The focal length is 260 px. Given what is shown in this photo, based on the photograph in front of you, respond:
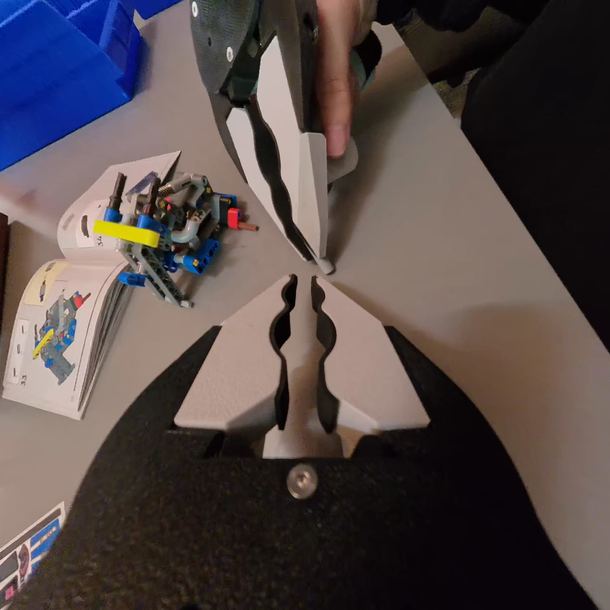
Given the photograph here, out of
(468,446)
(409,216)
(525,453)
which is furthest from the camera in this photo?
(409,216)

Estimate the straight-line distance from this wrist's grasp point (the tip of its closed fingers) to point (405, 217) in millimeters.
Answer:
82

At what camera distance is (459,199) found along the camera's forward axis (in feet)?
0.538

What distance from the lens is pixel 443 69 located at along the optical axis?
0.240 meters

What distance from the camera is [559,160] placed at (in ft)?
0.416

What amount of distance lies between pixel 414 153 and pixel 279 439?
0.698 ft

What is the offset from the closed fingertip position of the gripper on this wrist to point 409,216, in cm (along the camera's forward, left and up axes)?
(1.8, -6.9, 4.5)

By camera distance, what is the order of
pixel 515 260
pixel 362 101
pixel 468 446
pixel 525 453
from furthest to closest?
pixel 362 101
pixel 515 260
pixel 525 453
pixel 468 446

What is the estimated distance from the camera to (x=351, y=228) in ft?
0.591

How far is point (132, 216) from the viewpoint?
157mm

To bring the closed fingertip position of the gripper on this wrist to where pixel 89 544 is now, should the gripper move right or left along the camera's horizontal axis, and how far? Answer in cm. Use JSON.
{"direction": "left", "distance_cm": 3.7}

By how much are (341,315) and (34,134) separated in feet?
1.750

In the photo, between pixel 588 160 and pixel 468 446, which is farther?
pixel 588 160

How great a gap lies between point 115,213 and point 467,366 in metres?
0.224

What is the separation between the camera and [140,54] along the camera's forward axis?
1.291 feet

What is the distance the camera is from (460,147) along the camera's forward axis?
17.6 centimetres

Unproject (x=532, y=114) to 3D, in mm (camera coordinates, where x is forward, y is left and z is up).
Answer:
(137, -122, 102)

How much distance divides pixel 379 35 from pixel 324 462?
0.350 m

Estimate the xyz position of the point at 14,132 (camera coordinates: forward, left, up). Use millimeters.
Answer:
(354, 401, 239)

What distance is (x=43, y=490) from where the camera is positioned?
0.180 meters

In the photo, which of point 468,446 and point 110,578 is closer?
point 110,578

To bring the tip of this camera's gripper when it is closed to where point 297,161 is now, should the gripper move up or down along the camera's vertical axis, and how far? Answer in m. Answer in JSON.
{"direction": "up", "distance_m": 0.059}

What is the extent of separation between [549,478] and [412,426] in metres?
0.100

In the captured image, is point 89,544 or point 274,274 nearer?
point 89,544

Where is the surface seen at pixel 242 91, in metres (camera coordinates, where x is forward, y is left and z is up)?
(0.151, 0.037, 0.126)

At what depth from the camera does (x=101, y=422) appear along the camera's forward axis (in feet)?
0.609

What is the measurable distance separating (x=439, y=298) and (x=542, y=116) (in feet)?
0.342
